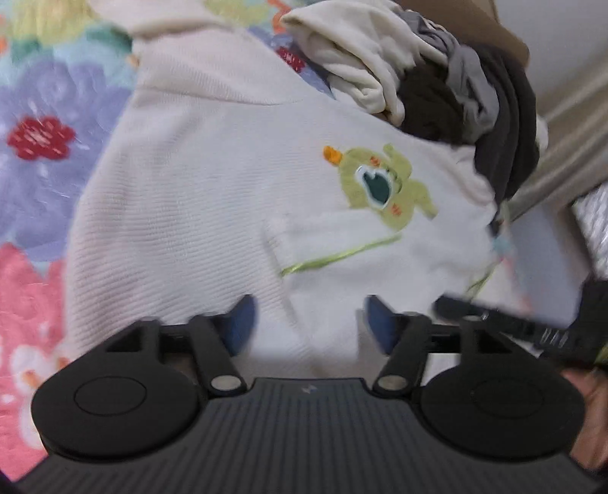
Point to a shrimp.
This photo doesn't show any shrimp.

